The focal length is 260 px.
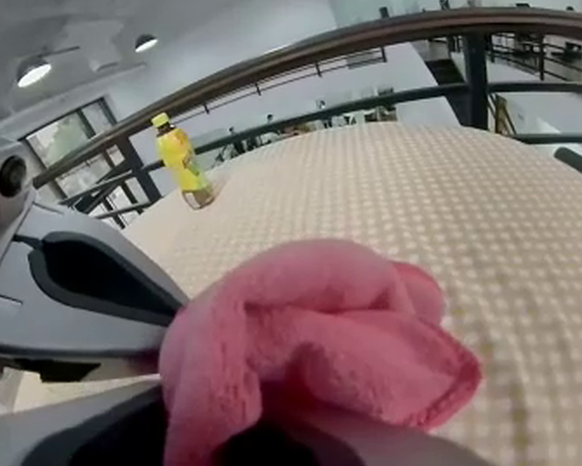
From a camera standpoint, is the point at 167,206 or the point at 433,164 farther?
the point at 167,206

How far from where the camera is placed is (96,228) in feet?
0.370

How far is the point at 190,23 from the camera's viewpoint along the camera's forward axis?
5008mm

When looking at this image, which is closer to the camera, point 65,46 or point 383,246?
point 383,246

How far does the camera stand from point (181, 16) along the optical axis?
4.826 m

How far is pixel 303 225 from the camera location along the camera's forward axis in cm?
41.4

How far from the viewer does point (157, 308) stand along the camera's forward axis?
0.118 m

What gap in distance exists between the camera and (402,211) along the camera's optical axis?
38.0 cm

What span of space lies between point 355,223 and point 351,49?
66.6 centimetres

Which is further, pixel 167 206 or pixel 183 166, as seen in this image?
pixel 167 206

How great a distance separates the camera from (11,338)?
5.3cm

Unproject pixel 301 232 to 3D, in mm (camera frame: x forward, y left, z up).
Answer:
(402, -16, 1)

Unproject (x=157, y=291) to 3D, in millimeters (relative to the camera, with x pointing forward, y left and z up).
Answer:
(119, 67, -30)

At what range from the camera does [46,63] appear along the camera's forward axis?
7.329 feet

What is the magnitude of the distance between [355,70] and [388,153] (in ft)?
22.735

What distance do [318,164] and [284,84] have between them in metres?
6.772

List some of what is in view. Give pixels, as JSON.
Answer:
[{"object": "cloth", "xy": [315, 331]}]

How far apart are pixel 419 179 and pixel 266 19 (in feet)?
22.555
